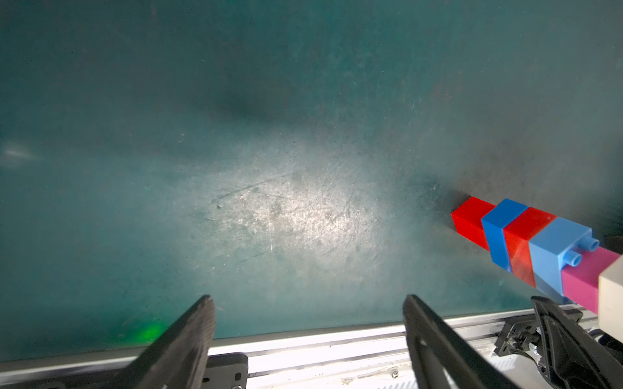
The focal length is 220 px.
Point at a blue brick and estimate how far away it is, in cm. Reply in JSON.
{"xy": [509, 208], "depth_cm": 19.4}
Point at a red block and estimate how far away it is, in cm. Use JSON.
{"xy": [468, 215], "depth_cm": 22.8}
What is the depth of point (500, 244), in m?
0.194
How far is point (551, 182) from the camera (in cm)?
27.3
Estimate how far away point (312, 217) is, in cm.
19.7
